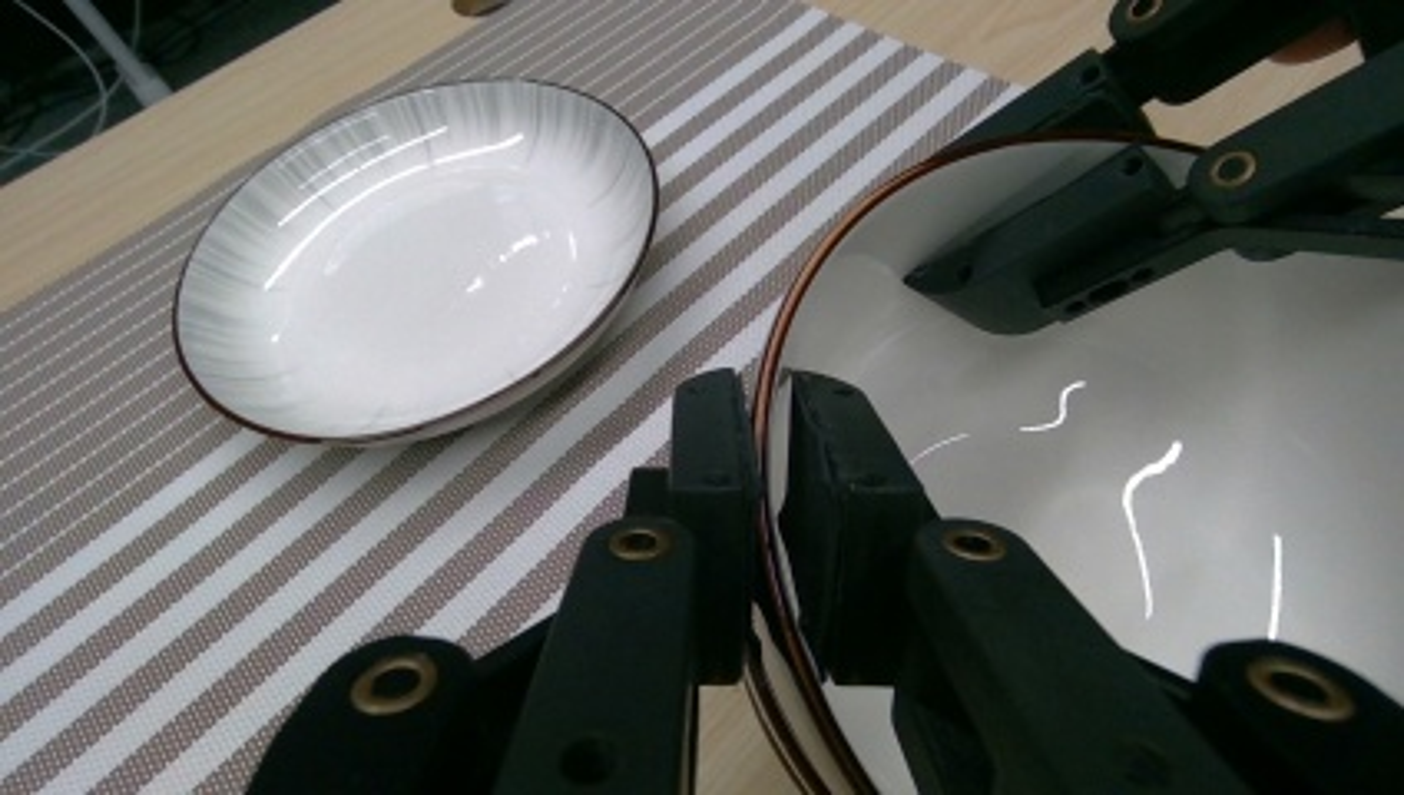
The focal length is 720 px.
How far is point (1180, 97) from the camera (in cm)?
11.8
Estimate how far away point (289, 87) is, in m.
0.393
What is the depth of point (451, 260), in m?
0.290
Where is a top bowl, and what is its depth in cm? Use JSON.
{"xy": [412, 269], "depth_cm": 29.0}
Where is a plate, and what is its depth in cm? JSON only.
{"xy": [1167, 435], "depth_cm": 14.0}
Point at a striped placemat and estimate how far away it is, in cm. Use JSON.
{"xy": [216, 551], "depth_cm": 23.7}
